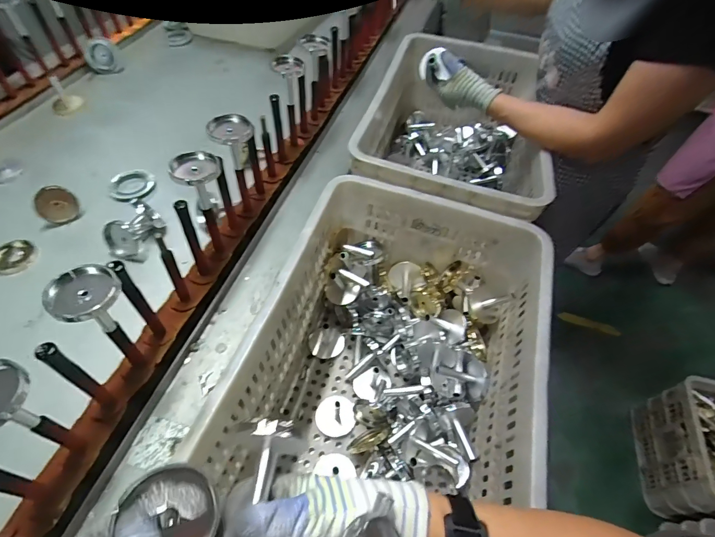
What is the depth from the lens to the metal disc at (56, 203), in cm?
69.3
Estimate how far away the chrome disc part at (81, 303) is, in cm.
41.4
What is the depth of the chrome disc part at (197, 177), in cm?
54.3
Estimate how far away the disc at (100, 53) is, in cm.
104.0
